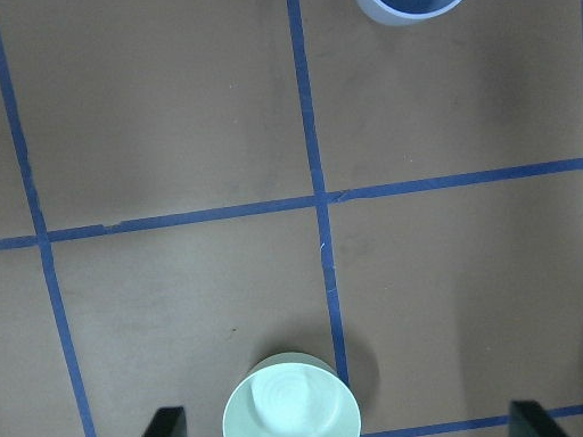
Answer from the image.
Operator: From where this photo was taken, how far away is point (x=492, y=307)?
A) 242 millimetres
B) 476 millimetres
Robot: B) 476 millimetres
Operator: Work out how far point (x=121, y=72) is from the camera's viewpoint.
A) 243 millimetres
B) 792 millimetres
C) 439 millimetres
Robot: C) 439 millimetres
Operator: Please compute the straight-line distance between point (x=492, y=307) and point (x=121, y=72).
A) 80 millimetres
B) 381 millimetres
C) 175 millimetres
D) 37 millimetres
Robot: B) 381 millimetres
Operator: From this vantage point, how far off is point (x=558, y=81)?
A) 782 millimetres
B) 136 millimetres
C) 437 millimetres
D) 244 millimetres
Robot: C) 437 millimetres
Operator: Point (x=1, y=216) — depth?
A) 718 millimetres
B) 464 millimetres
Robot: B) 464 millimetres
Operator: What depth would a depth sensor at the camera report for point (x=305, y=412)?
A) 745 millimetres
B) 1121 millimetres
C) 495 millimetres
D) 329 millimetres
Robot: C) 495 millimetres
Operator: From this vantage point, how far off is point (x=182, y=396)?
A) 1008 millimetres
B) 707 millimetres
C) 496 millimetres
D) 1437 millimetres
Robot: C) 496 millimetres
